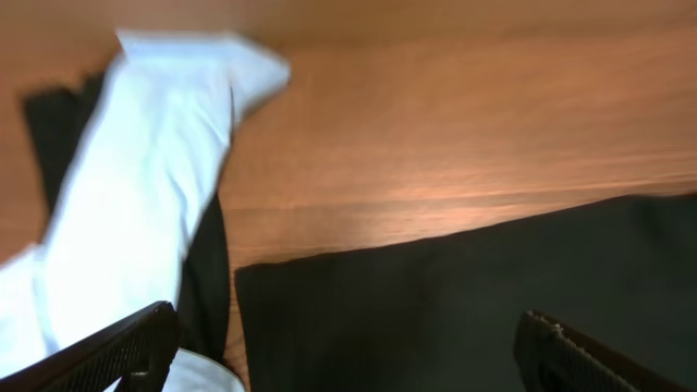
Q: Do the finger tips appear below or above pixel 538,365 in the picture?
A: The finger tips appear above pixel 538,365 in the picture.
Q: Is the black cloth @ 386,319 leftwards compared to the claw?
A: nope
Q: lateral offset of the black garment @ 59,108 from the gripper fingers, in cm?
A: About 27.0 cm left.
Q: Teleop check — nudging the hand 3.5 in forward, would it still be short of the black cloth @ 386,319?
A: yep
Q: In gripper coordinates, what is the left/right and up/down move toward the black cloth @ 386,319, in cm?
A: It's 2.9 cm right and 14.0 cm down.
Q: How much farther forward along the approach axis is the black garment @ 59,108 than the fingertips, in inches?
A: Around 10.1 in forward.
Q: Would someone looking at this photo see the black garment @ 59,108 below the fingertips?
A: Nope.
